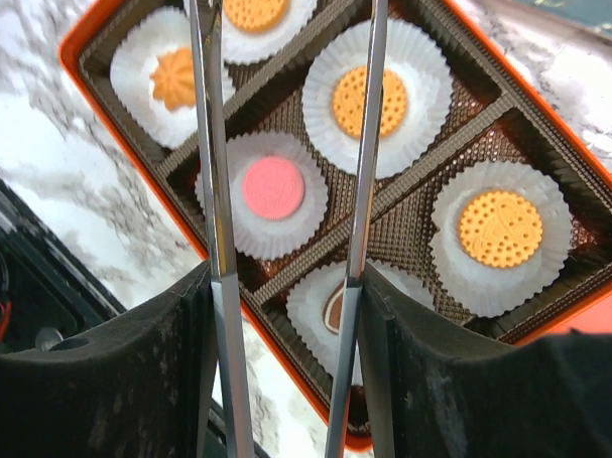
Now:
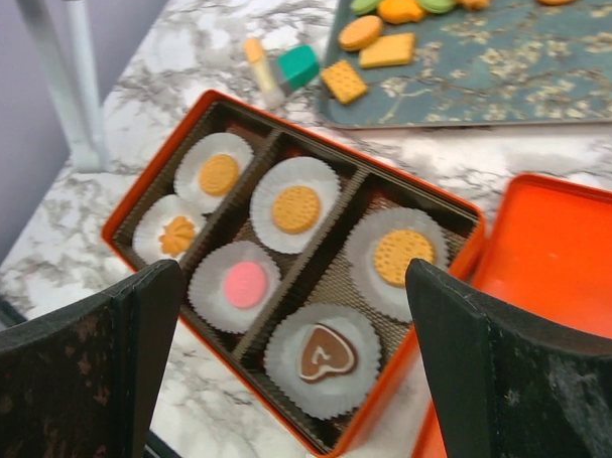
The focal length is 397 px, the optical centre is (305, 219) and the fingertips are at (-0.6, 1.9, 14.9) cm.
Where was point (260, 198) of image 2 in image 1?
[321, 70]
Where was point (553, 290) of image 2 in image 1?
out of view
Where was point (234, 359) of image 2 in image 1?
[253, 301]
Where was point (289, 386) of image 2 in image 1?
[309, 331]
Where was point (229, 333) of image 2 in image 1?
[247, 257]
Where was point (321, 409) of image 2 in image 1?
[340, 367]
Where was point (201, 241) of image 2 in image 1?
[224, 117]
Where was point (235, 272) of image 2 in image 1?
[261, 167]
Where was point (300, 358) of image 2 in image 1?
[330, 308]
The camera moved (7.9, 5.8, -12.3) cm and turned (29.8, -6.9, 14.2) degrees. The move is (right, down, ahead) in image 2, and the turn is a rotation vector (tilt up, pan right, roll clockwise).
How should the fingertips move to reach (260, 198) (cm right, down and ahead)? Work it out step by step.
Match in image 1: (321, 70)
Lens distortion: small
Without the rotation = (321, 70) rotated by (-29.8, 6.9, -14.2) degrees = (357, 276)
Parallax in x = 357 - 260 = 97 px
Pixels from centre = 357 - 305 = 52 px
Depth = (focal length * move right - pixels from centre * move ahead) / parallax = (397 * 7.9 - 52 * (-12.3)) / 97 = (3136.3 - (-639.6)) / 97 = 3775.9 / 97 = 38.9 cm
Right of the camera = (x - centre x) * depth / focal length = (260 - 305) * 38.9 / 397 = -4.4 cm
Down from the camera = (y - centre y) * depth / focal length = (198 - 219) * 38.9 / 397 = -2.1 cm
From the fingertips = (right, down, depth) - fingertips = (-4.4, -2.1, 38.9) - (-0.6, 1.9, 14.9) = (-3.8, -4.0, 24.0) cm
Between the fingers? no
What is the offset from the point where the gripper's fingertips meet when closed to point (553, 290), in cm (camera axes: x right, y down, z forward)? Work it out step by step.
Match in image 1: out of view, so can't triangulate
Estimated depth ~ 28.3 cm
Right of the camera ~ 17.9 cm
Down from the camera ~ 5.2 cm
From the fingertips = (right, down, depth) - fingertips = (17.9, 5.2, 28.3) - (-0.6, 1.9, 14.9) = (18.5, 3.3, 13.4) cm
Between the fingers? no
